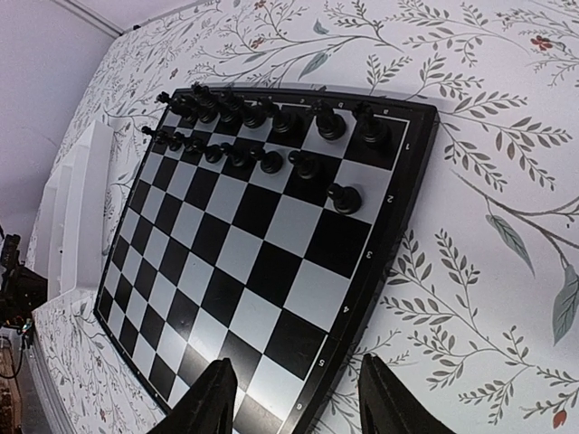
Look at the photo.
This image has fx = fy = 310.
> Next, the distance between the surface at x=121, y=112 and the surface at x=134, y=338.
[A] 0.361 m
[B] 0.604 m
[A] 0.361 m
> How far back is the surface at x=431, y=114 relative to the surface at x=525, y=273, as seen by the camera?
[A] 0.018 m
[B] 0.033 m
[B] 0.033 m
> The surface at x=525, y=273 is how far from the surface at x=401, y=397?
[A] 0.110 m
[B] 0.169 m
[A] 0.110 m
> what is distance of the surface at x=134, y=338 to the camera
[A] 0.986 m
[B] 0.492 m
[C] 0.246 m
[C] 0.246 m
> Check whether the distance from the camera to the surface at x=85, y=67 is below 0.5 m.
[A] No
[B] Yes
[A] No
